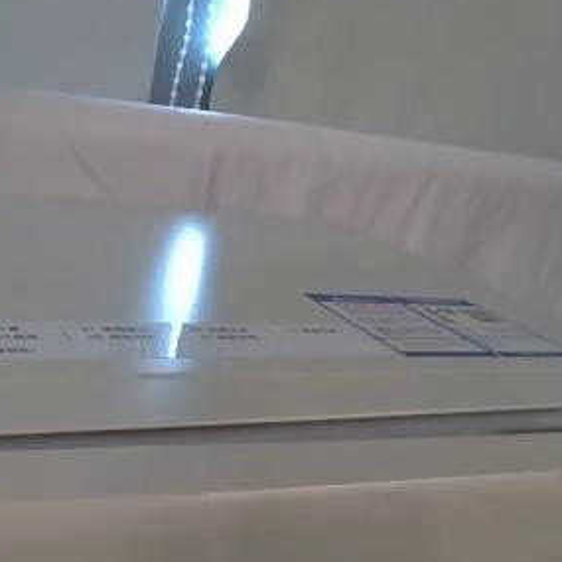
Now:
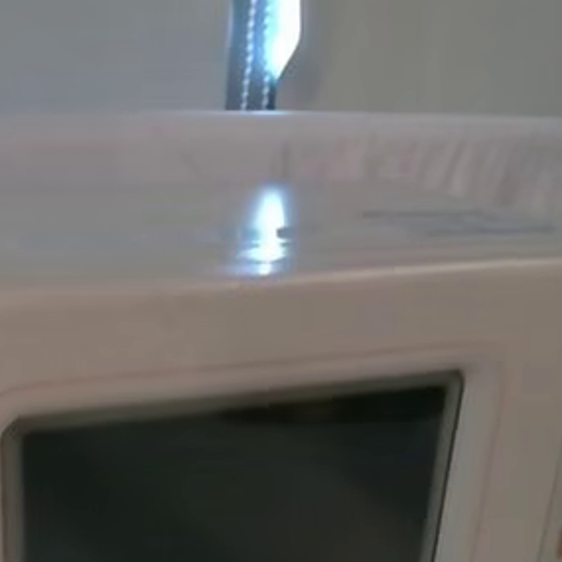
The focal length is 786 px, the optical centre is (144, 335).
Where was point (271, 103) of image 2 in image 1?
[205, 96]
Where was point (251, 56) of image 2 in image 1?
[189, 34]
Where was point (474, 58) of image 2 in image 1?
[443, 71]
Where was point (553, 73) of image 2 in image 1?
[525, 100]
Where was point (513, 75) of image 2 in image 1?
[483, 97]
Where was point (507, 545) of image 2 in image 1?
out of view
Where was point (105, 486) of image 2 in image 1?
out of view
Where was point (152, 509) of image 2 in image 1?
out of view
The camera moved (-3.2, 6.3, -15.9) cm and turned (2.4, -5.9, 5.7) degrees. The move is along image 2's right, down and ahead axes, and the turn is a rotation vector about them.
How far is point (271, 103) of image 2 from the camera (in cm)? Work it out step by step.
In image 1: (205, 96)
Lens distortion: small
Corrected for the turn = (205, 96) rotated by (-2.4, 5.9, -5.7) degrees = (263, 120)
Parallax in y = 120 - 103 = 17 px
Pixels from centre = 120 - 335 = -215 px
Depth = (focal length × move down - pixels from centre × move ahead) / parallax = (786 × 6.3 - (-215) × (-15.9)) / 17 = (4951.8 - 3418.5) / 17 = 1533.3 / 17 = 90.2 cm
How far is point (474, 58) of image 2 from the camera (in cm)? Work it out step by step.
In image 1: (443, 71)
Lens distortion: small
Corrected for the turn = (443, 71) rotated by (-2.4, 5.9, -5.7) degrees = (507, 63)
Parallax in x = 507 - 474 = 33 px
Pixels from centre = 507 - 144 = 363 px
Depth = (focal length × move right - pixels from centre × move ahead) / parallax = (786 × (-3.2) - 363 × (-15.9)) / 33 = (-2515.2 - (-5771.7)) / 33 = 3256.5 / 33 = 98.7 cm
